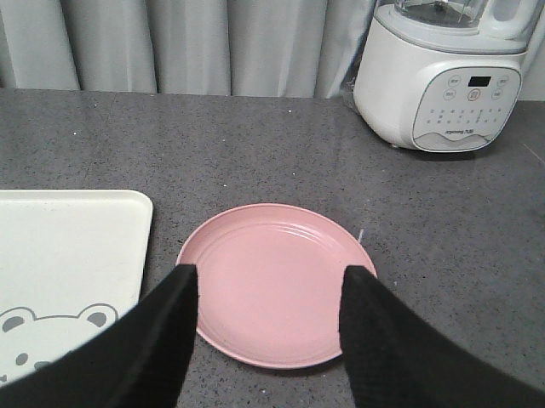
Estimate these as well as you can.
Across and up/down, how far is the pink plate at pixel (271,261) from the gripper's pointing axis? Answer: 0.002 m right; 0.161 m down
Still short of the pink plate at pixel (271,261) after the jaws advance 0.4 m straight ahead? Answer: No
